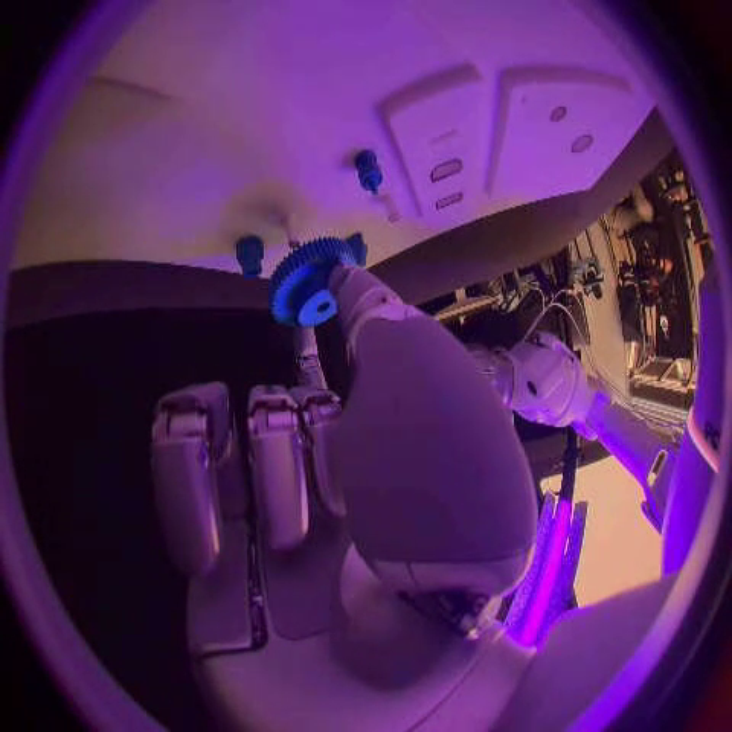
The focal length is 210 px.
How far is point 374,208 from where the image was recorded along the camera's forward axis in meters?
0.150

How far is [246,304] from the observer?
27.2 cm

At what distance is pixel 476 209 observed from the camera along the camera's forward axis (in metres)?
0.168

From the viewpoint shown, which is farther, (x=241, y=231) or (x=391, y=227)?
(x=391, y=227)

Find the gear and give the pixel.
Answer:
(310, 279)

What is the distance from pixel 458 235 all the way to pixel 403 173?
0.505 feet

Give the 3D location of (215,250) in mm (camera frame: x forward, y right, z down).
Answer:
(129, -113, -72)

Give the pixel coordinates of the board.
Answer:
[183, 139]

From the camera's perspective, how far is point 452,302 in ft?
4.909

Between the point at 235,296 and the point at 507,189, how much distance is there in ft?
1.074

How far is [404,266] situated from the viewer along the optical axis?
0.982 feet

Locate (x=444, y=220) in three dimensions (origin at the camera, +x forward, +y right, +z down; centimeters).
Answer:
(18.2, 8.8, -12.0)

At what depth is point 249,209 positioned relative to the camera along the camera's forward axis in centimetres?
10.8

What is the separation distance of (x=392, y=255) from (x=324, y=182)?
157 millimetres

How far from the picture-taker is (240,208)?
0.104 m

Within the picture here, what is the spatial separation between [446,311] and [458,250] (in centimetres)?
137.2

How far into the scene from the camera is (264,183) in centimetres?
9.5

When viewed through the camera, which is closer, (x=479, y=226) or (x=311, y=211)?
(x=311, y=211)

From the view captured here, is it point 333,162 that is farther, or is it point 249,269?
point 249,269
